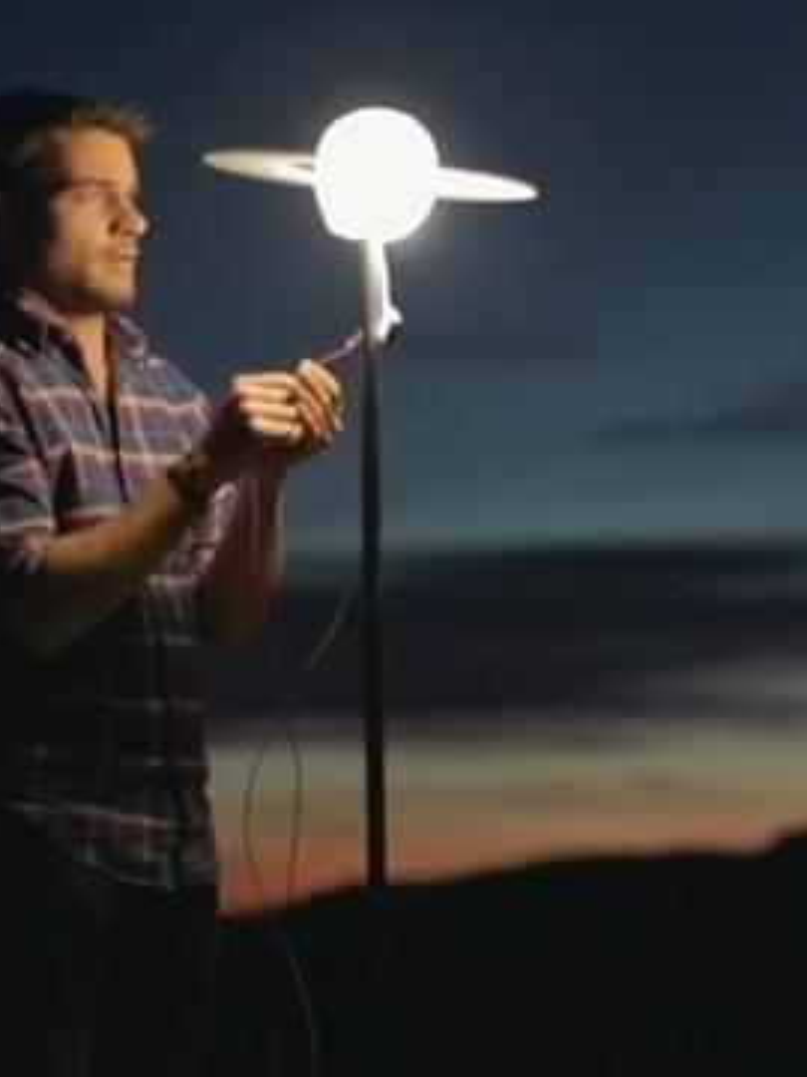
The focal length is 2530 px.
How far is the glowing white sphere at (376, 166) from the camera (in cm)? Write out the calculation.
Edges: (378, 107), (378, 242)
Real size ~ 18.0 cm
Size in pixels = 242 - 107 = 135 px
Depth = focal length * real size / size in pixels = 2530 * 18.0 / 135 = 337.3 cm
